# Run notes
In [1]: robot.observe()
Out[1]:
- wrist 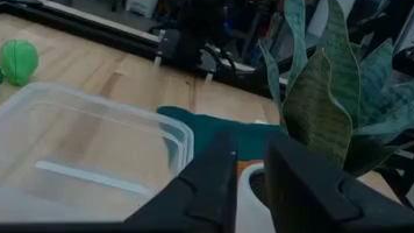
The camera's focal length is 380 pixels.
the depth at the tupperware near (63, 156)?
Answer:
15.6 in.
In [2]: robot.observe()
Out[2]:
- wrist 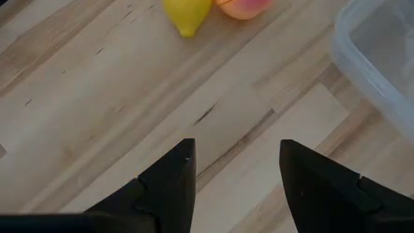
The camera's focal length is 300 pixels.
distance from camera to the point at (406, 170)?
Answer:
11.0 in.
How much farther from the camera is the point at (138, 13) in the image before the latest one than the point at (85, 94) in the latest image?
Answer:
165.0 in.
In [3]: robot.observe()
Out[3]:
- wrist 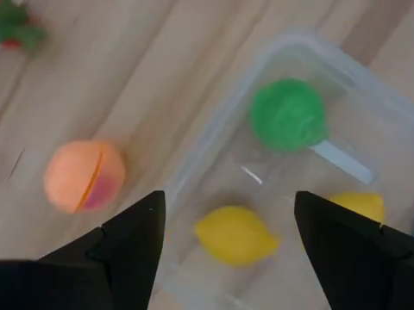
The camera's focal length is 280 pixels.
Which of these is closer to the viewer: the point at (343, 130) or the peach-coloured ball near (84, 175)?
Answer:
The peach-coloured ball near (84, 175).
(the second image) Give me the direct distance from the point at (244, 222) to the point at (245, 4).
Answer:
7.5 in.
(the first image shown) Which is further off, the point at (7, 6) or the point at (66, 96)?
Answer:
The point at (7, 6).
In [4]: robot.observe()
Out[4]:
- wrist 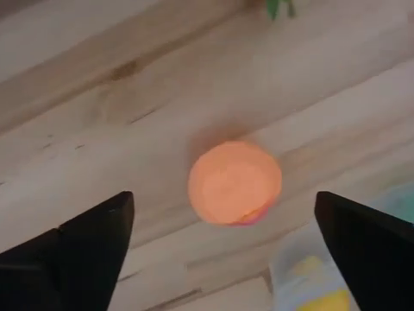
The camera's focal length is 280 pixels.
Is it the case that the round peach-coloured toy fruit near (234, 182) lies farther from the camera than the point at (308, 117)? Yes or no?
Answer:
No.
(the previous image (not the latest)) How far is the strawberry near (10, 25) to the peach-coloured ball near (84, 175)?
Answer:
4.3 in.
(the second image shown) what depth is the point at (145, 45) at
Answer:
10.9 in.
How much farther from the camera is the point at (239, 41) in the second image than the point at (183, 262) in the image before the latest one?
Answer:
1.6 in.
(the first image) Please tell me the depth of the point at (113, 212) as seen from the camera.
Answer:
13.9 in.
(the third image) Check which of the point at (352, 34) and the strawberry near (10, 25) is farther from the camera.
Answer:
The point at (352, 34).
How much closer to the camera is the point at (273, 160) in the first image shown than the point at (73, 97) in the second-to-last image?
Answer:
4.7 in.
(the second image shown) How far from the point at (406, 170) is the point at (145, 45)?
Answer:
10.5 in.
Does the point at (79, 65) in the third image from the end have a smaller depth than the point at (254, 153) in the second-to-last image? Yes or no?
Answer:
No.
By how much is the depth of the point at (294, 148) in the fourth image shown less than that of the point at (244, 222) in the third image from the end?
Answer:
3.3 in.
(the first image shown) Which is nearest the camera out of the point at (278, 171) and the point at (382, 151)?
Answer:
The point at (278, 171).
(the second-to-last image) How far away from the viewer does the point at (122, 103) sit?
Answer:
8.5 in.
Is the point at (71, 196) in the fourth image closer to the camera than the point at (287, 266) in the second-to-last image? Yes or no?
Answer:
Yes.
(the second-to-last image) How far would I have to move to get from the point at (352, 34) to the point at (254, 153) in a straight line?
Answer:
4.6 in.
